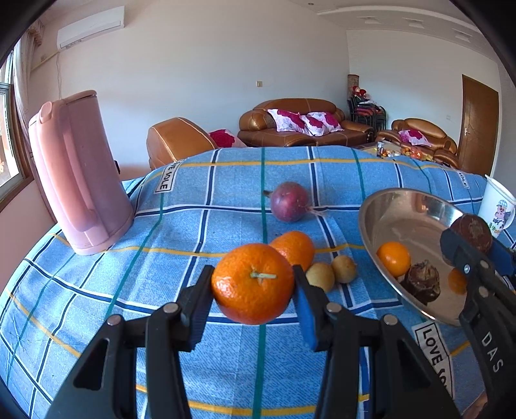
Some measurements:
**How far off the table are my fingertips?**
5.0 cm

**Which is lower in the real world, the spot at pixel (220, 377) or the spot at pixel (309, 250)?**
the spot at pixel (220, 377)

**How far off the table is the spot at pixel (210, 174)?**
3.9 cm

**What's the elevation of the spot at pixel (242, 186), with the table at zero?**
2.3 cm

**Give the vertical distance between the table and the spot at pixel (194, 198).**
1.6 cm

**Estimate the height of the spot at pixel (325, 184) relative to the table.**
2.5 cm

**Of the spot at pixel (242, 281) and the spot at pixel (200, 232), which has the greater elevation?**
the spot at pixel (242, 281)

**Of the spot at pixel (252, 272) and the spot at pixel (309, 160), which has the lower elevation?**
the spot at pixel (309, 160)

